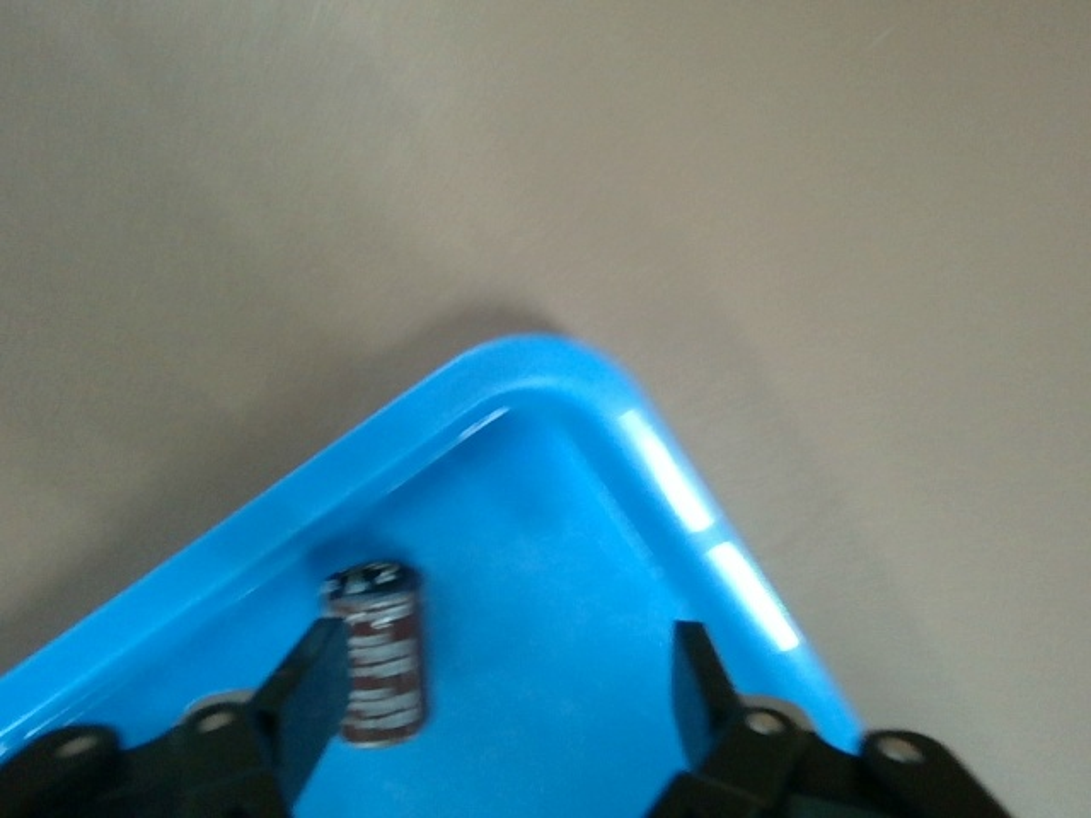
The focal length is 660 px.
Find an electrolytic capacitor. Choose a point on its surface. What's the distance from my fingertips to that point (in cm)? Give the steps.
Where the fingertips would meet: at (509, 666), depth ≈ 16.4 cm
Electrolytic capacitor: at (379, 651), depth ≈ 17.5 cm
Forward = object depth − fingertip depth = 17.5 − 16.4 = 1.1 cm
Right of the fingertips ≈ -3.5 cm
Down from the fingertips ≈ 0.0 cm
Straight-line distance = √(forward² + right² + down²) = √(1.1² + (-3.5)² + 0.0²) = 3.7 cm
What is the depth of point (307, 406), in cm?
19.7
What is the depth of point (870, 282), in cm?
21.1
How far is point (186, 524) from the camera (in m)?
0.20
